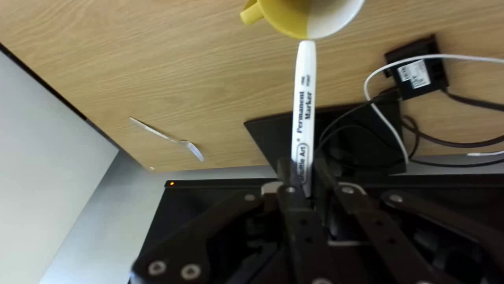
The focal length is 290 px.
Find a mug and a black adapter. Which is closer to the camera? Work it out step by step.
Mug: at (305, 19), depth ~ 31.8 cm
Black adapter: at (419, 75), depth ~ 40.5 cm
Comparison: 31.8 < 40.5
Closer to the camera: mug
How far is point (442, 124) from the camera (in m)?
0.488
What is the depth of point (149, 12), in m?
0.445
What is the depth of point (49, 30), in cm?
52.2
